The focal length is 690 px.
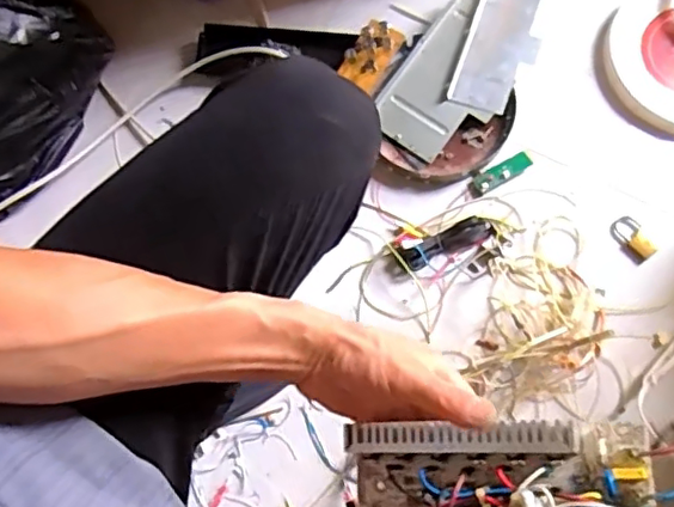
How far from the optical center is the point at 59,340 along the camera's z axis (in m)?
0.384

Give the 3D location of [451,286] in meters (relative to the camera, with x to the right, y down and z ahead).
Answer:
(0.140, 0.040, 0.846)

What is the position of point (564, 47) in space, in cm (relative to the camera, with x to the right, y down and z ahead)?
(30.0, -27.2, 90.7)

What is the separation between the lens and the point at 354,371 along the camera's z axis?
44.3 centimetres

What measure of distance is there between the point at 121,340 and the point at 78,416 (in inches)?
3.06

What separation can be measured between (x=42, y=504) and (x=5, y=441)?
0.047 metres

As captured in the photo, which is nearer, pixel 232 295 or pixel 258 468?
pixel 232 295

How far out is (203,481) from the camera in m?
0.786

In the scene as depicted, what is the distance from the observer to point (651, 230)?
855 millimetres

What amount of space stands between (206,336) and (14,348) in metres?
0.108

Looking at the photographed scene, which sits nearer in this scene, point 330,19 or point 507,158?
point 507,158

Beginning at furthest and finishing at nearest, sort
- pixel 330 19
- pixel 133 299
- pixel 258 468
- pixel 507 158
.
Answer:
pixel 330 19
pixel 507 158
pixel 258 468
pixel 133 299

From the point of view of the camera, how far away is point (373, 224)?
0.861 meters

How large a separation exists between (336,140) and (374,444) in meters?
0.206

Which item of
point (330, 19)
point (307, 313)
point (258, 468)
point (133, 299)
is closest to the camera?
point (133, 299)

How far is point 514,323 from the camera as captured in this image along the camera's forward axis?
815 millimetres

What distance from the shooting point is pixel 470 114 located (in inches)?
34.97

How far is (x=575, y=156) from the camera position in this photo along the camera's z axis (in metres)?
0.883

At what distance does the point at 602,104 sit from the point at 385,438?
63.2cm

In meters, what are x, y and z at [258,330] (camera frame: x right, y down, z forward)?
(-0.050, 0.049, 0.442)

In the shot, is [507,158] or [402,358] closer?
[402,358]

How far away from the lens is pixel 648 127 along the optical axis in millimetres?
906

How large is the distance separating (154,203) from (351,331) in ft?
0.520
